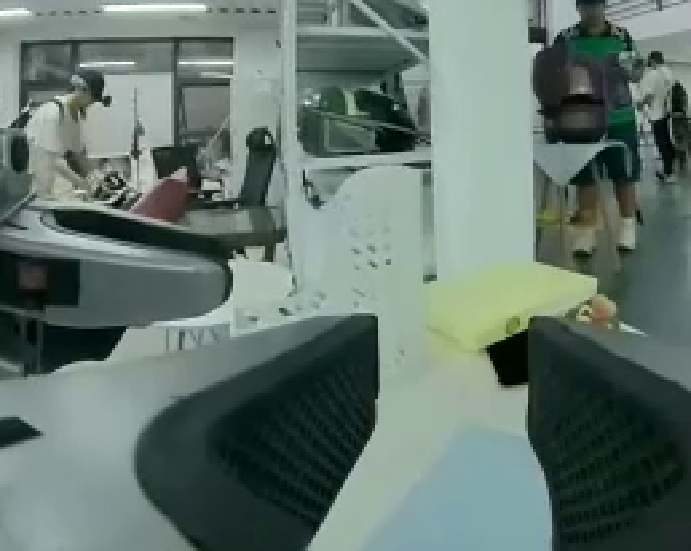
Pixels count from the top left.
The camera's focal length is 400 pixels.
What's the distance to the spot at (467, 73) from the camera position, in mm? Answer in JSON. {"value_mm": 990}
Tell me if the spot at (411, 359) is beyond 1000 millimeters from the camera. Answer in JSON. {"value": false}
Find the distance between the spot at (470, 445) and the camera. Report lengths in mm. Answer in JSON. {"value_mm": 483}
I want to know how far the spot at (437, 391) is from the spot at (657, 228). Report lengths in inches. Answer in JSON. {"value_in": 111.4}
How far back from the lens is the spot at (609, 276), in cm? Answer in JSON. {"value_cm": 194.6}
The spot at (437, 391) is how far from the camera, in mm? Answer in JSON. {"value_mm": 590}
